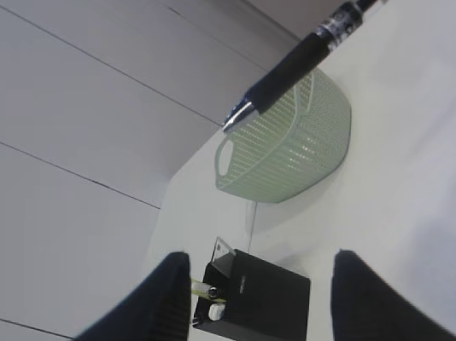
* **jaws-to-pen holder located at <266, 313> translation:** Right 10 mm, down 219 mm and forward 250 mm.
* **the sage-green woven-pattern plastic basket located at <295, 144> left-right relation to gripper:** Right.
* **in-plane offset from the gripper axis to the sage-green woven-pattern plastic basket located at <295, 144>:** Right 45 mm and down 73 mm.
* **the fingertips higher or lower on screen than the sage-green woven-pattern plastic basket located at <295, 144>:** Lower.
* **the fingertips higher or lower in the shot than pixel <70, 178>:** Lower.
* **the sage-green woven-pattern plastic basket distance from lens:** 487 mm.
